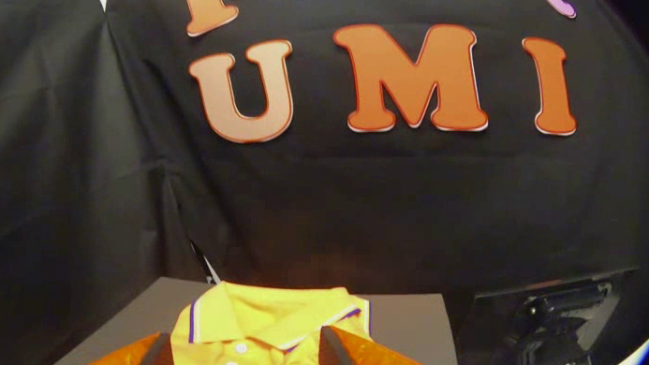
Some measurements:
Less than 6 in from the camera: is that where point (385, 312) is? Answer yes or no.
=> No.
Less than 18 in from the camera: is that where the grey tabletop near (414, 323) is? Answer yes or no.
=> Yes.
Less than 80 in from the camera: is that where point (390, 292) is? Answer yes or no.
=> Yes.
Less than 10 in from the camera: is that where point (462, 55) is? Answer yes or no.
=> No.
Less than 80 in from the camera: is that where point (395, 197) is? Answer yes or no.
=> Yes.
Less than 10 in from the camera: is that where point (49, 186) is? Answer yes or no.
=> No.
